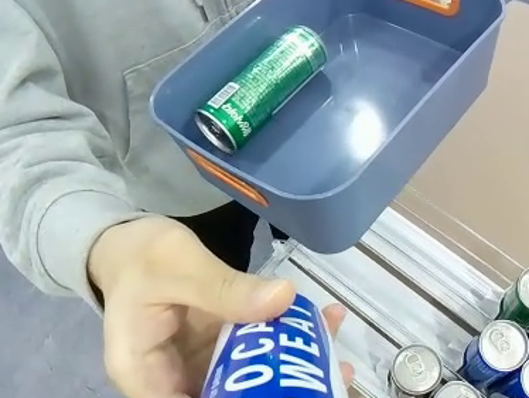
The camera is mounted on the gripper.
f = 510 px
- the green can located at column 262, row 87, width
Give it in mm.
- My estimate is 49 mm.
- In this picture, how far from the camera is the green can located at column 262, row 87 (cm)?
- Around 42.7 cm.
